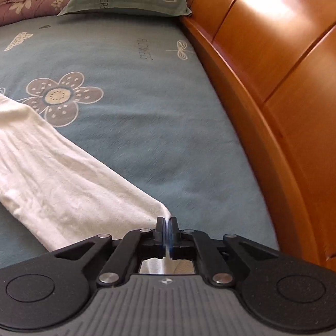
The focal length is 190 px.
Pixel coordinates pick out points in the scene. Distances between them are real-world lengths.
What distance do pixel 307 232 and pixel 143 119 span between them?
27.6 centimetres

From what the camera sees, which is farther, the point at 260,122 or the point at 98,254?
the point at 260,122

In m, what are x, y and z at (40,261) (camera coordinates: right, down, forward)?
(-0.049, 0.035, 0.056)

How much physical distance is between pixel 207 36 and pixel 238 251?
1.713 feet

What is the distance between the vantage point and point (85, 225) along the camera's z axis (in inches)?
5.86

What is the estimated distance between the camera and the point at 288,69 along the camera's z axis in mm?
232

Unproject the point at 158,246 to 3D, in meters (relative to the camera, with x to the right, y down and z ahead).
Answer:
(-0.005, 0.039, 0.091)

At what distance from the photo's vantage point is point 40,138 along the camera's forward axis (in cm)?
18.4

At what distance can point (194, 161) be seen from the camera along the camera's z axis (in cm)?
25.3

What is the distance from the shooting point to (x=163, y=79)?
33.4cm

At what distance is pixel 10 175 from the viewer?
154mm

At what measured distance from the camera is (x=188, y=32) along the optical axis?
470 millimetres

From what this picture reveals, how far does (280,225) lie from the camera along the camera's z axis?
9.37 inches

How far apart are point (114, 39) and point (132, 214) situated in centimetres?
43.8

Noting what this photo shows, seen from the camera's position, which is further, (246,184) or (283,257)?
(246,184)

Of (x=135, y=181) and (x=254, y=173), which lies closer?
(x=135, y=181)

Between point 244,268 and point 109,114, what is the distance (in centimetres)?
25.3
